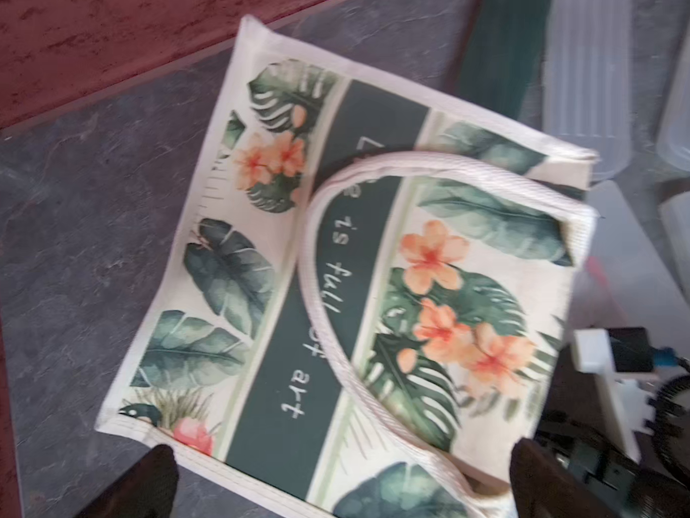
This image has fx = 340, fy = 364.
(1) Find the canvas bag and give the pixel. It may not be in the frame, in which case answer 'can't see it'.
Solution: (335, 279)
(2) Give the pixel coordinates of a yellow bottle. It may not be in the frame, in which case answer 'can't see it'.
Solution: can't see it
